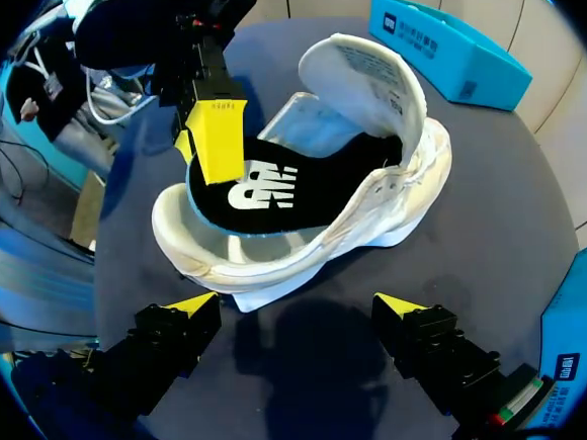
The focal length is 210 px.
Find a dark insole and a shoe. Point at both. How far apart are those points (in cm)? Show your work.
Dark insole: at (292, 190), depth ≈ 12.4 cm
Shoe: at (258, 269), depth ≈ 10.9 cm
Offset in the image plane ≈ 4.7 cm
Depth offset = 12.4 - 10.9 = 1.5 cm
Distance = sqrt(offset in the image plane^2 + depth offset^2) = sqrt(4.7^2 + 1.5^2) = 4.9 cm
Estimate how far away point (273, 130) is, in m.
0.130
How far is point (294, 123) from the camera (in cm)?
12.8
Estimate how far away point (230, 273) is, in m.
0.106
